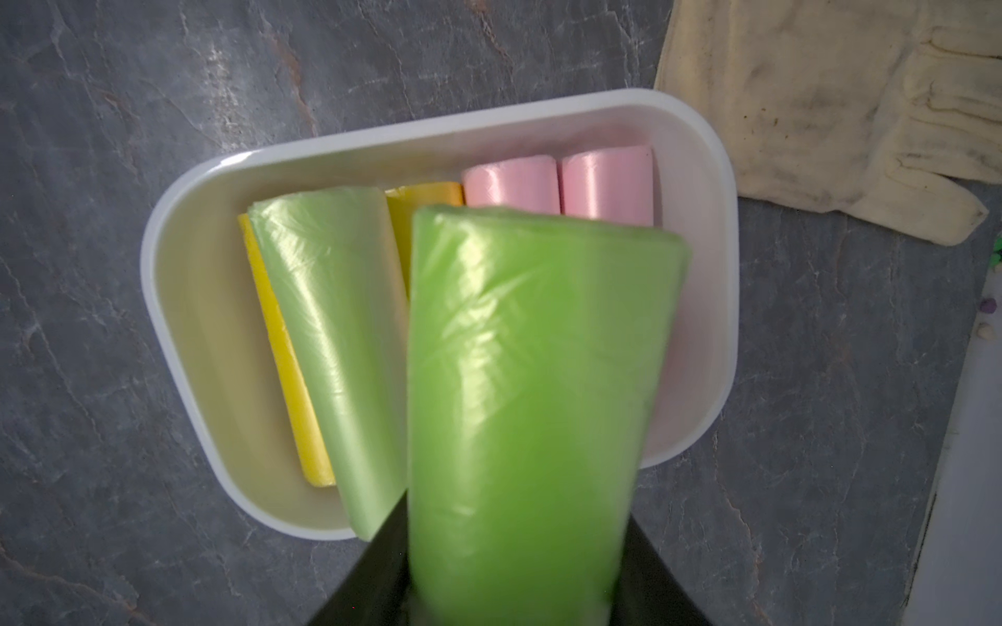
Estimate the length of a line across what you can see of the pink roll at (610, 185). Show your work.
Real size ≈ 4.1 cm
Edge pixels: (561, 185), (653, 185)
Size in the image = 653 - 561 = 92 px
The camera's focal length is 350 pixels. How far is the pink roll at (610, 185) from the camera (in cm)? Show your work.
Depth = focal length · real size / size in the image = 350 · 4.1 / 92 = 15.6 cm
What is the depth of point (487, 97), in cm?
19.1
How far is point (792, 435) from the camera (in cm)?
26.4
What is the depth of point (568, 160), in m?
0.16
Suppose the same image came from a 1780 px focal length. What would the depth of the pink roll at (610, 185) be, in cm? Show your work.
Depth = focal length · real size / size in the image = 1780 · 4.1 / 92 = 79.3 cm
